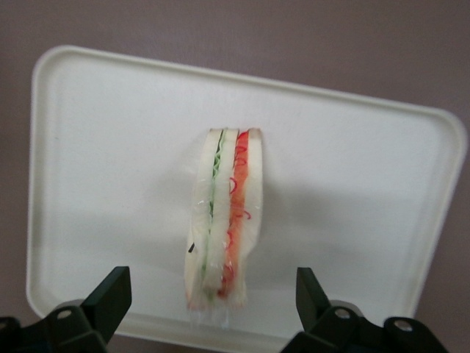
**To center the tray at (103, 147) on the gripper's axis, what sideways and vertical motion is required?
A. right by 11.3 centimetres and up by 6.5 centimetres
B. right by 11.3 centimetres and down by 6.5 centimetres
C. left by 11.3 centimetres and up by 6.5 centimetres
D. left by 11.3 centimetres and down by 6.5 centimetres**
C

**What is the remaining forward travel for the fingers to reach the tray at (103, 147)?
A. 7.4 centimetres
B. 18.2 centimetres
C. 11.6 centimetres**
C

